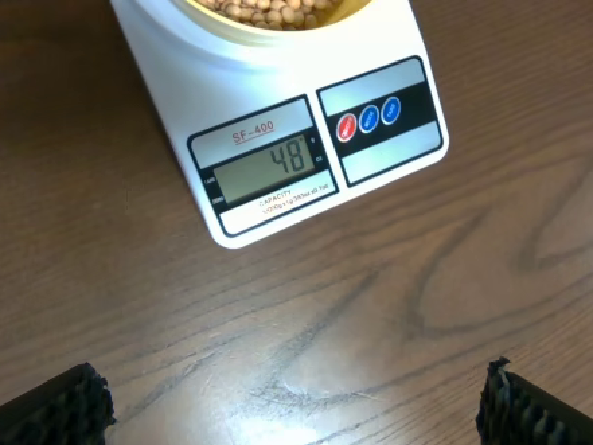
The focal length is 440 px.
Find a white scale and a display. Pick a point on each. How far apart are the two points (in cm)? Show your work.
White scale: at (304, 118), depth ≈ 23.1 cm
Display: at (277, 163), depth ≈ 23.0 cm
Gap across the image ≈ 2.8 cm
Depth gap = 23.1 - 23.0 = 0.1 cm
Distance = √(gap across the image² + depth gap²) = √(2.8² + 0.1²) = 2.8 cm
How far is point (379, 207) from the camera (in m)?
0.27
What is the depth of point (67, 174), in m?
0.22
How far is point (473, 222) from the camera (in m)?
0.28
